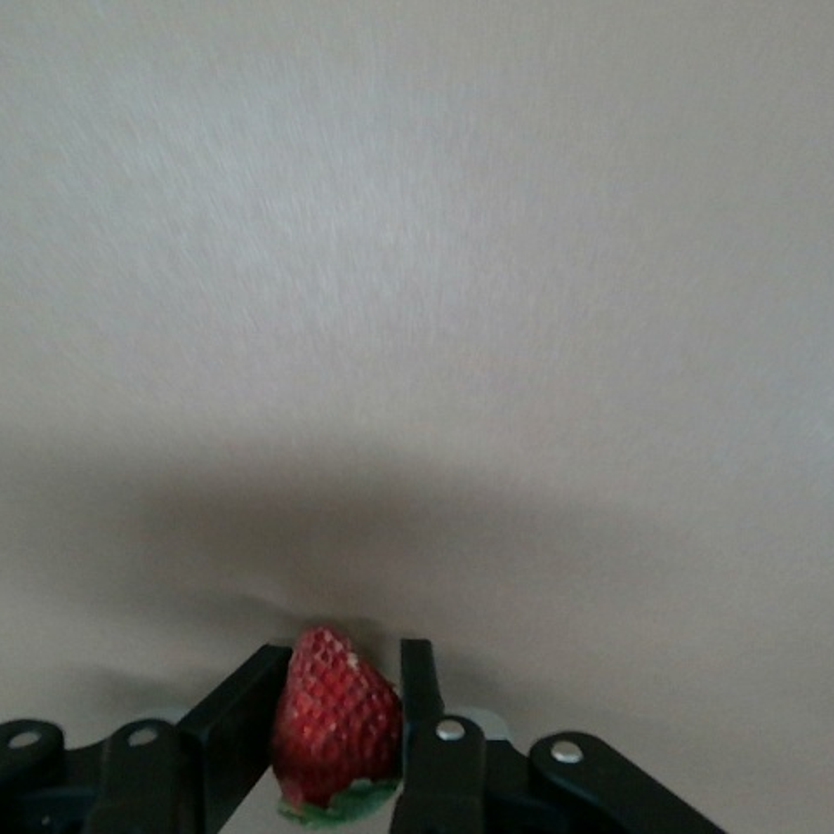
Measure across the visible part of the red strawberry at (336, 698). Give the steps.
Real size ≈ 3.2 cm
Opposite edges: (336, 631), (336, 794)
Apparent size = 794 - 631 = 163 px
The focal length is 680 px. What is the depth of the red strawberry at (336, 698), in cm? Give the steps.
Depth = focal length * real size / apparent size = 680 * 3.2 / 163 = 13.3 cm
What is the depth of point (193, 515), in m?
0.152
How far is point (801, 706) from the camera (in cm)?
17.3
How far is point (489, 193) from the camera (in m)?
0.152
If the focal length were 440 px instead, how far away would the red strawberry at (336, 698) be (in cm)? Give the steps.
Depth = focal length * real size / apparent size = 440 * 3.2 / 163 = 8.6 cm
